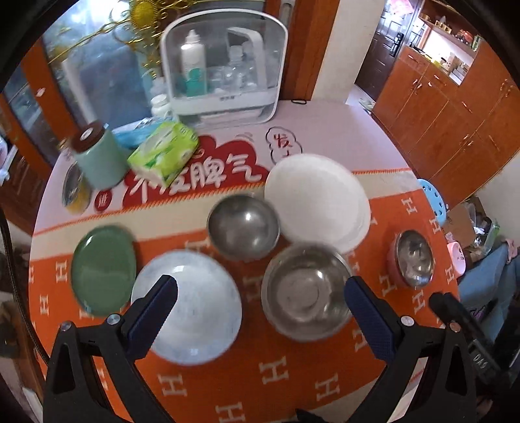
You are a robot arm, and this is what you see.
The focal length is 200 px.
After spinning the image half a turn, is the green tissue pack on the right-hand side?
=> yes
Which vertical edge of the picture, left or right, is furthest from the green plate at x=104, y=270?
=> right
